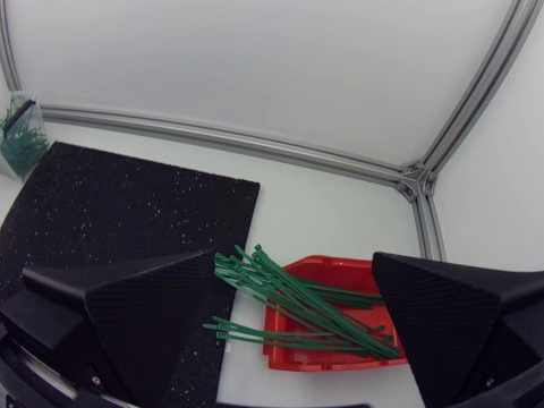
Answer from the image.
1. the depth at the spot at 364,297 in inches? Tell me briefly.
Close to 15.0 inches.
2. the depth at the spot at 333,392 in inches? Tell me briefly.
Close to 12.2 inches.
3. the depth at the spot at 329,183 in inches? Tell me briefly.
Close to 21.7 inches.
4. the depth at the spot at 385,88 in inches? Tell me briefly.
Close to 16.7 inches.
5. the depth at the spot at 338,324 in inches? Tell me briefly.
Close to 13.5 inches.
